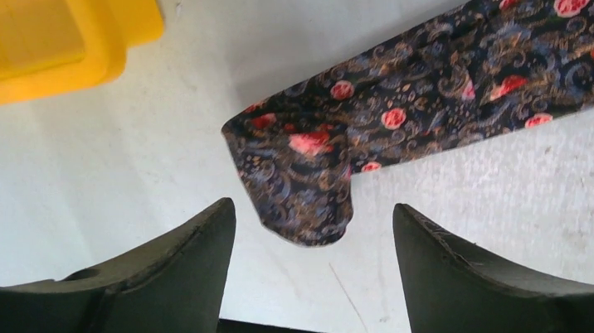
I need to center on the cloth seen at [543, 50]. Shift left or right? Tell me briefly.

Looks like right.

How should I move, left or right, to get my gripper in line with the yellow bin seen at [55, 21]? Tell me briefly.

From what I can see, left.

fingertips to the yellow bin seen at [55, 21], forward component along the tool axis only? Round it. Tell me briefly.

Roughly 13 cm ahead of the tips.

remaining gripper advance to the cloth seen at [543, 50]? Round it. Tell me briefly.

The cloth seen at [543, 50]: 6 cm.

